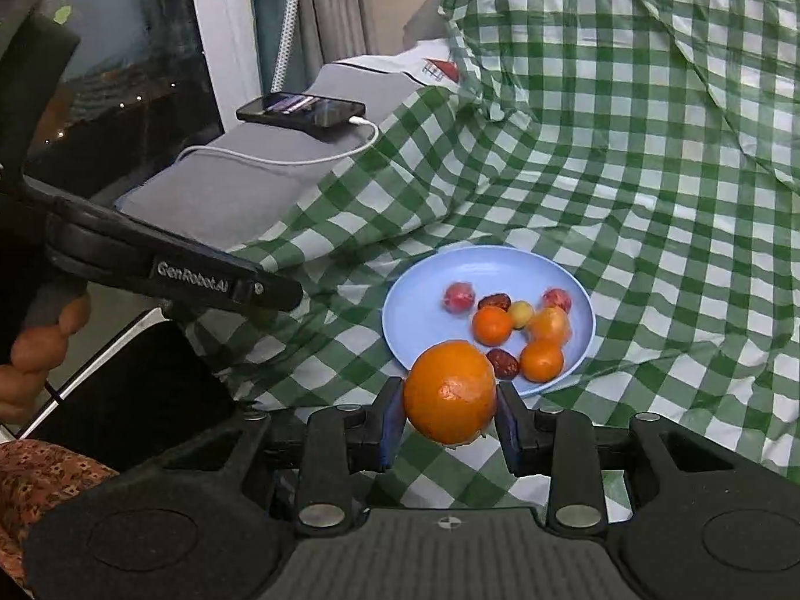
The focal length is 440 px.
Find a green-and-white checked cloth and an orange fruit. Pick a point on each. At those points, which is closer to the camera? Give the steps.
Green-and-white checked cloth: pixel (686, 116), depth ≈ 57.7 cm
Orange fruit: pixel (450, 392), depth ≈ 12.9 cm
Depths: 12.9 < 57.7
Answer: orange fruit
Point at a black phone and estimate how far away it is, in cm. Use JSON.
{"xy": [310, 114], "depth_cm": 45.7}
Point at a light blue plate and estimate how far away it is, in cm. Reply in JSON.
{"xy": [414, 319], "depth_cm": 42.9}
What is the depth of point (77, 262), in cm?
9.6
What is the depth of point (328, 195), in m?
0.45
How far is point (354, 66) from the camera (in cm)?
58.3
